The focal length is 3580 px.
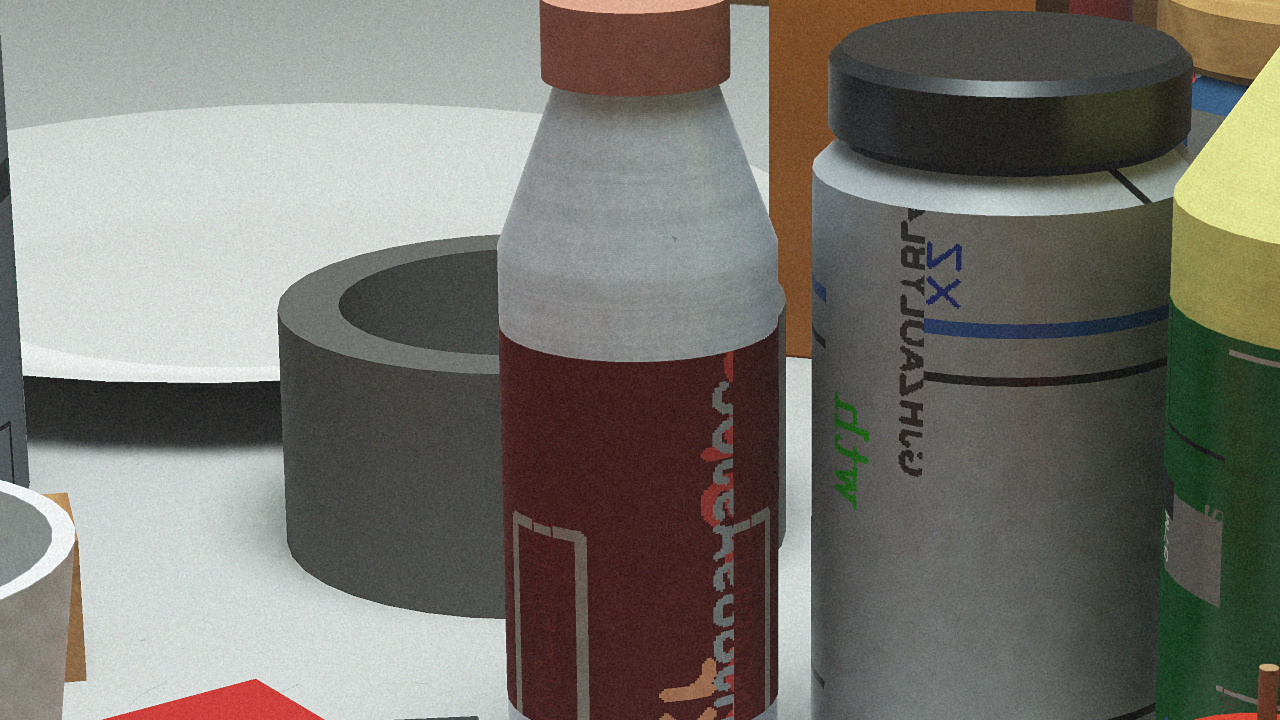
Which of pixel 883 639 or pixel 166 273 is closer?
pixel 883 639

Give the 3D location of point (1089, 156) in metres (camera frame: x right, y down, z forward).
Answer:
(0.069, -0.031, 0.549)

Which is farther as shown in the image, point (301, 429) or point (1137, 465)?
point (301, 429)

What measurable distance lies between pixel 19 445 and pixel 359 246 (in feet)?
0.673

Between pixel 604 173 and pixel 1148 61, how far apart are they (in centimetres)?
8.7

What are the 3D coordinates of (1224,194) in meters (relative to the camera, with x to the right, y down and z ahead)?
(0.085, -0.024, 0.518)

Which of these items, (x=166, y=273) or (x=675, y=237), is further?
(x=166, y=273)

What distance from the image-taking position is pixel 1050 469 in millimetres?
560

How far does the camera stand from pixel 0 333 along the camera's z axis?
0.703m

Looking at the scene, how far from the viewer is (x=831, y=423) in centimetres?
57.8

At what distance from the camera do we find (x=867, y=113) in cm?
55.9

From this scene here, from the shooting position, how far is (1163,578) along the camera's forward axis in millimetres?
547

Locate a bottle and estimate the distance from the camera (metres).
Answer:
(639, 381), 0.557 metres

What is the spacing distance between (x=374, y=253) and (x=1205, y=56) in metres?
0.175

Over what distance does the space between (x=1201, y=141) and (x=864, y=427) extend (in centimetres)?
14.0

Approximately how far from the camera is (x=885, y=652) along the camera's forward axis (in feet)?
1.894

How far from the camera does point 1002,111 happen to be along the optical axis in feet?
1.791

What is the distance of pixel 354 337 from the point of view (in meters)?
0.678
